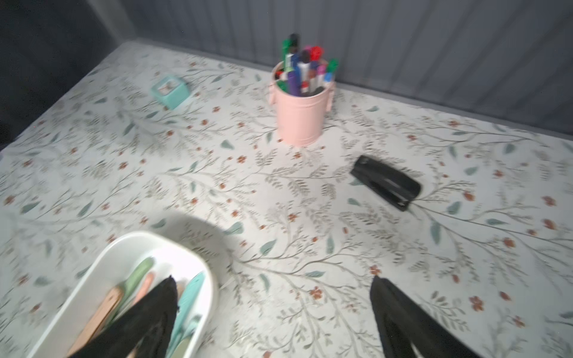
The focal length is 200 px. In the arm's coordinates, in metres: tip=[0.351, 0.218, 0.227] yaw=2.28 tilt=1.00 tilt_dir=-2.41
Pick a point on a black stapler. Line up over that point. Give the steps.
Black stapler: pixel (398, 189)
Going straight down, the gripper lands at: (285, 299)
Gap right in the picture ≈ 0.179 m
Gap up in the picture ≈ 0.140 m
Picture right, in the arm's axes = (cos(yaw), sin(yaw)) = (cos(2.28), sin(2.28)) = (-0.651, 0.759)
Picture up, in the arm's axes = (-sin(yaw), cos(yaw)) = (-0.759, -0.651)
Move = gap right · picture right + gap up · picture up = 0.179 · (-0.651, 0.759) + 0.140 · (-0.759, -0.651) = (-0.223, 0.045) m
Goal = tip + move = (0.351, 0.218) + (-0.223, 0.045) = (0.128, 0.263) m
Distance to move = √((-0.223)² + 0.045²) = 0.227 m
Lined up before moving (within 0.02 m)? 0.227 ≥ 0.02, so no
